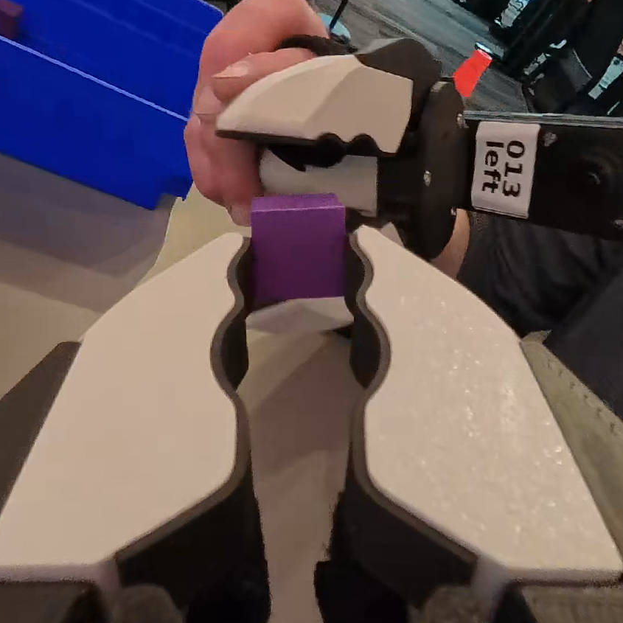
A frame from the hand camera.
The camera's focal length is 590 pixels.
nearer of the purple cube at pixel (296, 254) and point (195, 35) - the purple cube at pixel (296, 254)
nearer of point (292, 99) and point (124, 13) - point (292, 99)
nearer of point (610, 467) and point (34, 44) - point (610, 467)
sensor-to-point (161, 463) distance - 74 millimeters
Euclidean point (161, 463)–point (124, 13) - 595 millimeters
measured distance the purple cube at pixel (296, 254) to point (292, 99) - 55 millimeters
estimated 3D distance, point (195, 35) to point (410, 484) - 596 millimeters
